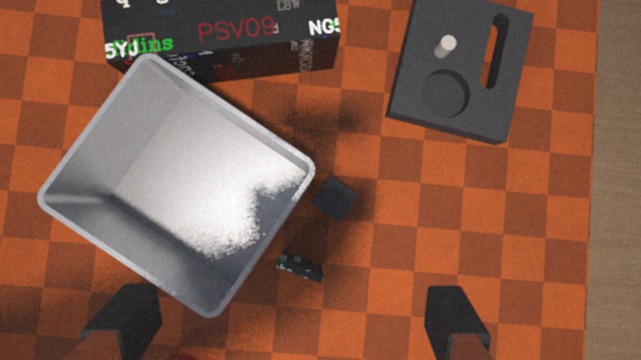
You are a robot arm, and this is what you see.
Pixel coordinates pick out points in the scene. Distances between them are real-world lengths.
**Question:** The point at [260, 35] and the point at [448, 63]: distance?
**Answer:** 17.3 cm

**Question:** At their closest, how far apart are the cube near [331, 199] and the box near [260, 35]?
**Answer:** 10.4 cm

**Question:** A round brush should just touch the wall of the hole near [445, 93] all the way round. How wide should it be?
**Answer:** 4.6 cm

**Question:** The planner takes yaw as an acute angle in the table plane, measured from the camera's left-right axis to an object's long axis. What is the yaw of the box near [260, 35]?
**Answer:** 8°

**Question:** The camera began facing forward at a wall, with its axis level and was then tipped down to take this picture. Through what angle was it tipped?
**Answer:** 86°

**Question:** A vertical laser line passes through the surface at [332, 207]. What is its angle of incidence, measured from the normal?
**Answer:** 0°

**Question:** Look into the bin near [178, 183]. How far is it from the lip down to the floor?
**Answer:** 8.5 cm

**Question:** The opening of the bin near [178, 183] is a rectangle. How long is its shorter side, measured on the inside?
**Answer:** 12.3 cm

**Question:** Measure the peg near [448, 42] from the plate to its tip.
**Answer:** 1.8 cm

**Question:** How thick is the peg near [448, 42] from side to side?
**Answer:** 1.3 cm

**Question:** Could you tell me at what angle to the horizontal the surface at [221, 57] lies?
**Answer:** 90°

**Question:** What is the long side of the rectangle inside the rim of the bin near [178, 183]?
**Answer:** 14.1 cm

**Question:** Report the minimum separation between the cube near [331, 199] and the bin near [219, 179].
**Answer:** 1.0 cm

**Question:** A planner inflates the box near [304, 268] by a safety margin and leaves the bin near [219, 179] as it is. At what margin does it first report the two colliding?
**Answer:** 1.3 cm

